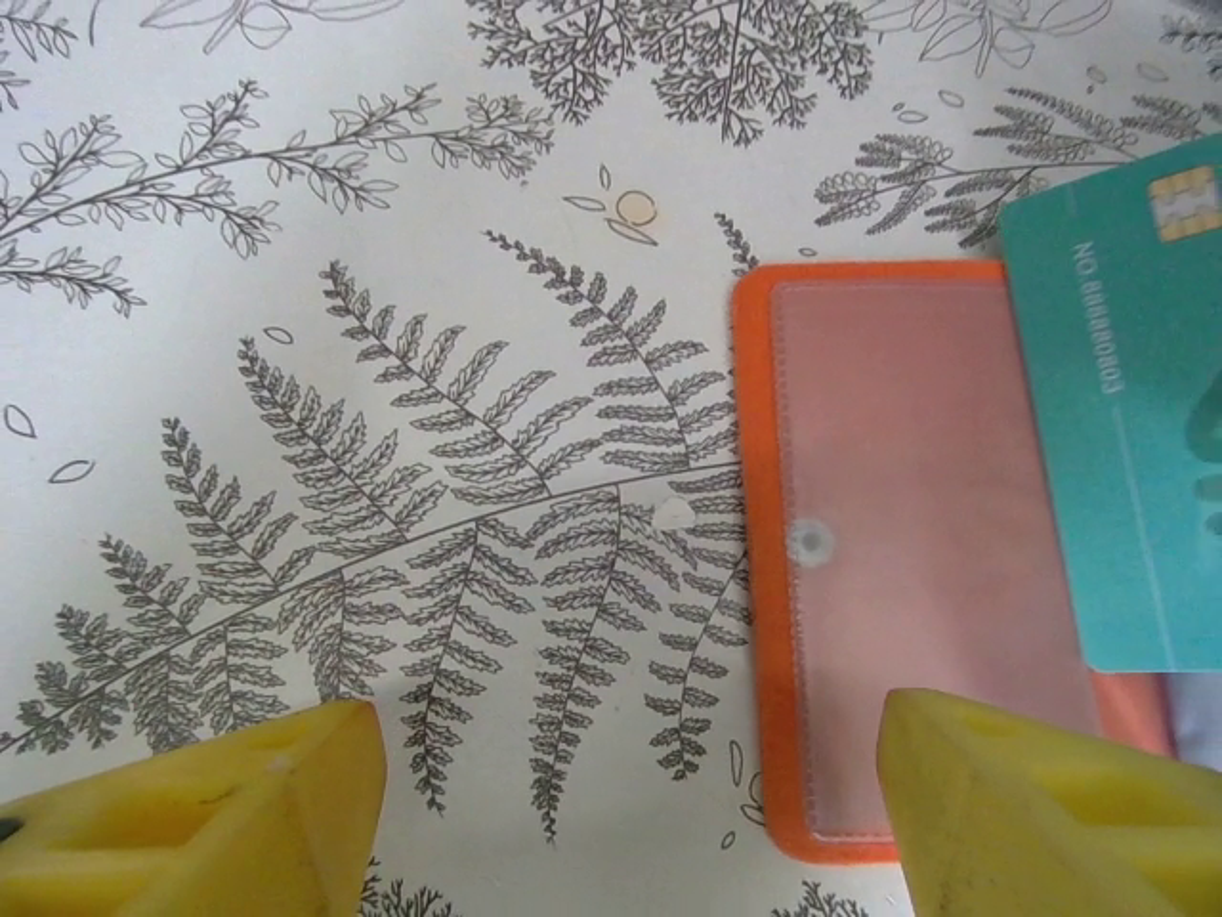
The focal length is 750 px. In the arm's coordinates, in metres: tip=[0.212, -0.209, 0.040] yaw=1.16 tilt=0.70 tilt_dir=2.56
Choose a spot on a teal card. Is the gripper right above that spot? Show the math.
Teal card: pixel (1125, 430)
Spot straight below the gripper: (607, 712)
Error right in the picture ≈ 0.086 m
Error up in the picture ≈ 0.044 m
Picture right, in the arm's axes = (cos(yaw), sin(yaw)) = (cos(1.16), sin(1.16)) = (0.399, 0.917)
Picture up, in the arm's axes = (-sin(yaw), cos(yaw)) = (-0.917, 0.399)
Move = error right · picture right + error up · picture up = 0.086 · (0.399, 0.917) + 0.044 · (-0.917, 0.399) = (-0.006, 0.096) m
Goal = tip + move = (0.212, -0.209) + (-0.006, 0.096) = (0.206, -0.113) m
Distance to move = √((-0.006)² + 0.096²) = 0.096 m
Lined up (within 0.02 m)? 0.096 ≥ 0.02, so no
